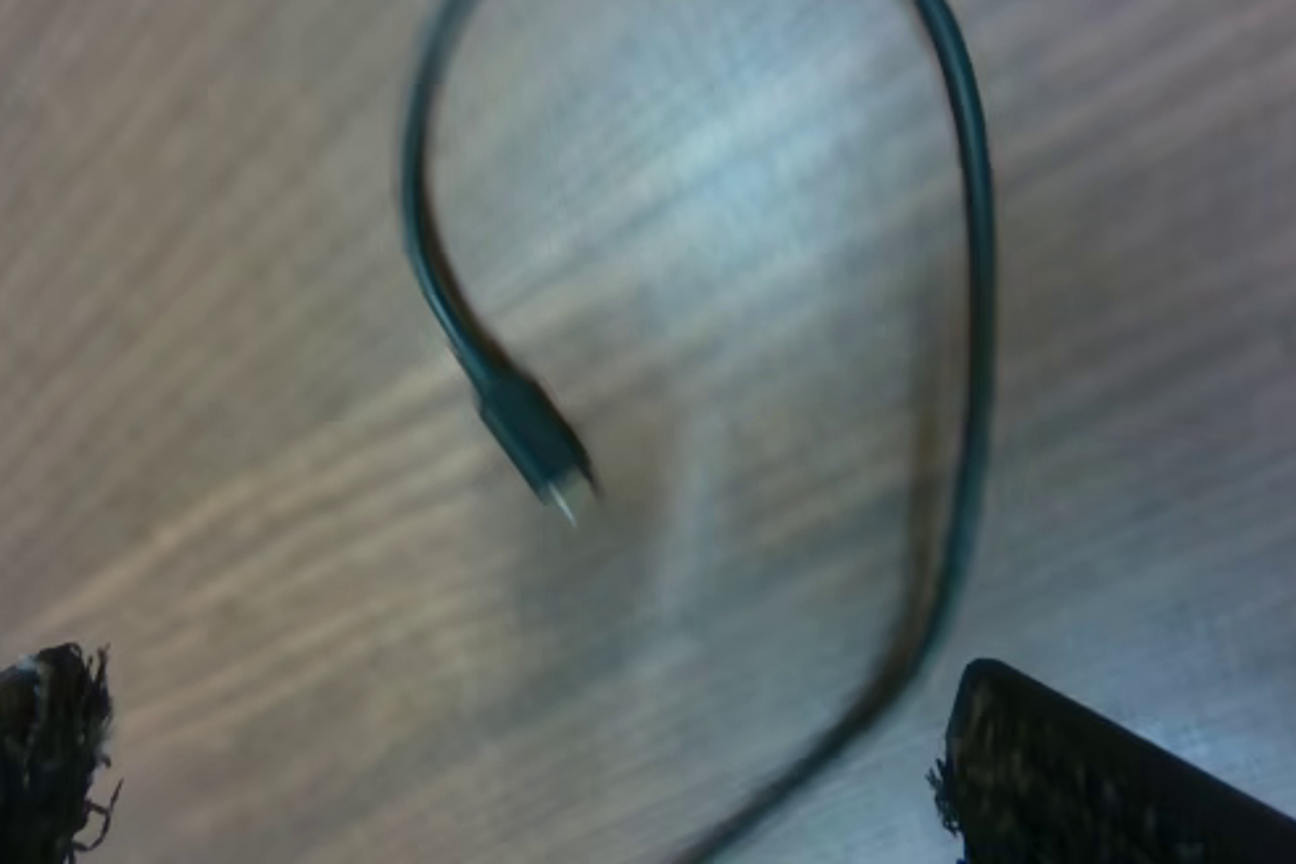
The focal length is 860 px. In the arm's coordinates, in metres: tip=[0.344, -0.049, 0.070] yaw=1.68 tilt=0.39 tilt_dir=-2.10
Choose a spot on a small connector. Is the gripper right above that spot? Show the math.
Small connector: pixel (536, 438)
Where the gripper would land: (667, 488)
Gap right in the image ~ -0.026 m
Gap up in the image ~ 0.009 m
Image right, in the arm's axes = (cos(yaw), sin(yaw)) = (cos(1.68), sin(1.68)) = (-0.109, 0.994)
Image up, in the arm's axes = (-sin(yaw), cos(yaw)) = (-0.994, -0.109)
Move = gap right * image right + gap up * image up = -0.026 * (-0.109, 0.994) + 0.009 * (-0.994, -0.109) = (-0.006, -0.027) m
Target = tip + move = (0.344, -0.049) + (-0.006, -0.027) = (0.338, -0.076) m
Distance to move = sqrt((-0.006)**2 + (-0.027)**2) = 0.028 m
Lined up (within 0.02 m)? 0.028 >= 0.02, so no
